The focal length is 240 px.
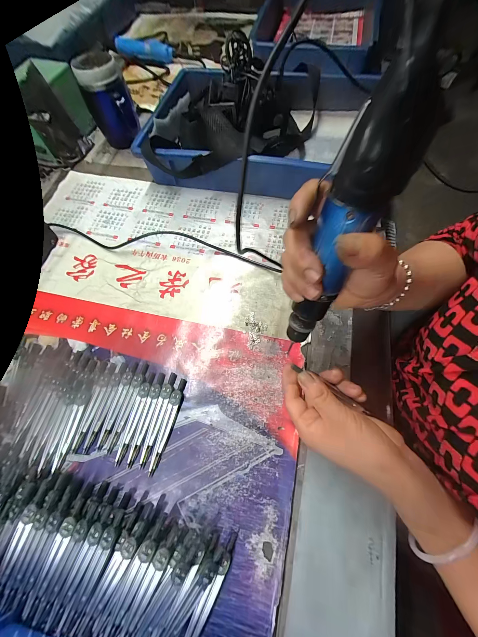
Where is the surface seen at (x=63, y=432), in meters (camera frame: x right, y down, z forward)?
(-0.219, 0.143, 0.298)

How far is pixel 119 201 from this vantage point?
461 millimetres

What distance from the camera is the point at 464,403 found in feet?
0.65

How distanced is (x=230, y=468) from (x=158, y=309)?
0.781 ft

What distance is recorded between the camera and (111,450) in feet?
0.97

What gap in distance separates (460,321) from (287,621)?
12.54 inches

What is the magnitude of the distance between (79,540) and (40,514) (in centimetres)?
5.2

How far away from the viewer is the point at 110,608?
228mm

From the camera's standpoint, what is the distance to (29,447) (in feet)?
0.97

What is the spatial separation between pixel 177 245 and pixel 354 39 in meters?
1.02

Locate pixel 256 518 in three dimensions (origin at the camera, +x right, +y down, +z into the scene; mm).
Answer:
(19, 217, 258)

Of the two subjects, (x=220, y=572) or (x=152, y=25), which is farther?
(x=152, y=25)

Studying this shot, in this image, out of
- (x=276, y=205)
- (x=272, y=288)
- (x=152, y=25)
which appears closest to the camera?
(x=272, y=288)

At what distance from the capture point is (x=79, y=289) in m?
0.39

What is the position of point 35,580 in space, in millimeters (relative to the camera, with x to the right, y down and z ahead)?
(-204, 262, 238)

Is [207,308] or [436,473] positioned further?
[207,308]

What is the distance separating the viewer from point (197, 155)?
38.7 cm

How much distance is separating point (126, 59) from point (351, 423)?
0.97 metres

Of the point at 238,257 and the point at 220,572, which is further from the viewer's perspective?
the point at 238,257

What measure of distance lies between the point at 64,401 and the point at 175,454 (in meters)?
0.16

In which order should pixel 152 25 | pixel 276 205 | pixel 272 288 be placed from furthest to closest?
pixel 152 25 → pixel 276 205 → pixel 272 288

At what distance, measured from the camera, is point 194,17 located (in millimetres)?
752

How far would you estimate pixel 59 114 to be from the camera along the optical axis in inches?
17.61
